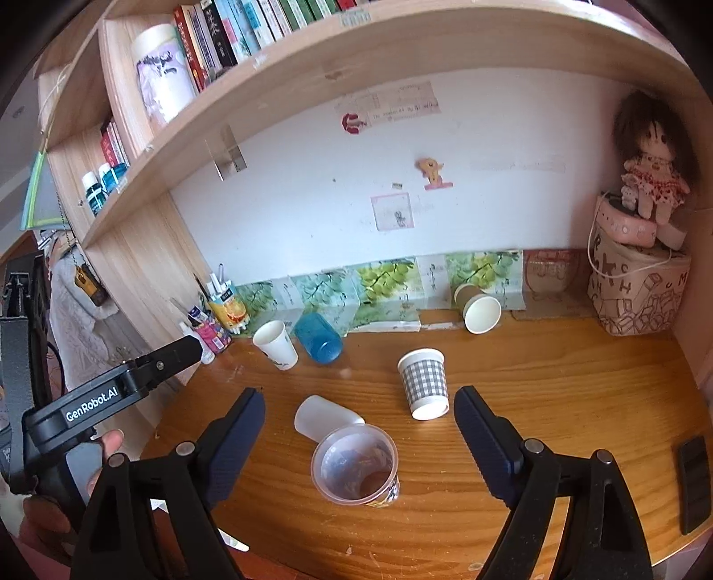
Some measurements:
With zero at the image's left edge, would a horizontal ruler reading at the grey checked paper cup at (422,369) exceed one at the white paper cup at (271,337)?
yes
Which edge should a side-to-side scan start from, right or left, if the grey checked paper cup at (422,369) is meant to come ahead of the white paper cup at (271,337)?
right
